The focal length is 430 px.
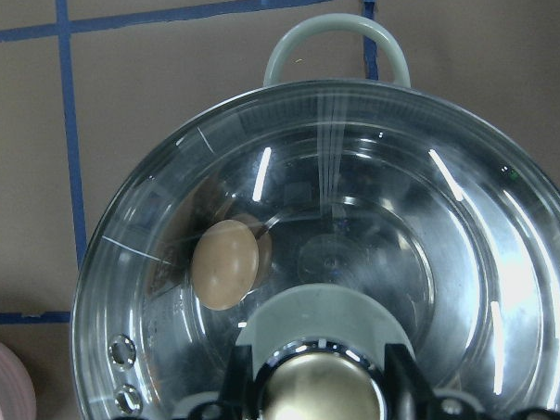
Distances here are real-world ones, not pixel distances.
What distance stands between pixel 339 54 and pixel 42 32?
0.242 m

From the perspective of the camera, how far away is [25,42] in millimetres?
354

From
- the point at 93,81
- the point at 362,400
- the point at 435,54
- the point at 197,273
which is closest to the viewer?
the point at 362,400

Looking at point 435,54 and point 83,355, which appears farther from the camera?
point 435,54

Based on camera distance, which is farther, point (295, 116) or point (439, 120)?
point (295, 116)

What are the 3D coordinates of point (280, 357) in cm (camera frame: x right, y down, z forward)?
(0.0, 4.9, 14.3)

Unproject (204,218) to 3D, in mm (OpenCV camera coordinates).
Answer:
(-46, 5, 260)

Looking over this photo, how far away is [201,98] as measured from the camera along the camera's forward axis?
0.337m

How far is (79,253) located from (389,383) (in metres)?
0.298

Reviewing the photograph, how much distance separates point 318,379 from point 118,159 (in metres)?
0.272

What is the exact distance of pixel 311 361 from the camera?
139 millimetres

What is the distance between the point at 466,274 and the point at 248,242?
0.444ft

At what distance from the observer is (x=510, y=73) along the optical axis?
12.00 inches

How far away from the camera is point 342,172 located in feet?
0.849

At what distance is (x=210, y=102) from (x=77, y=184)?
0.130 m

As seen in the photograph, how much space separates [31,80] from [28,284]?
0.170 m

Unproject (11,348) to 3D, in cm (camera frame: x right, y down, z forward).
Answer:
(-23.1, 11.9, 37.1)

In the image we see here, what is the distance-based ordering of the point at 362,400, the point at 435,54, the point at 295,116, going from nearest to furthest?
the point at 362,400, the point at 295,116, the point at 435,54

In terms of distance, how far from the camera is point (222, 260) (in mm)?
267

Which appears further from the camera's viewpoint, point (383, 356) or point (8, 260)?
point (8, 260)

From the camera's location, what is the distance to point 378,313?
0.163 m

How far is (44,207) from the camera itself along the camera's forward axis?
360 millimetres

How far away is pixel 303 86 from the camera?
20.6 centimetres
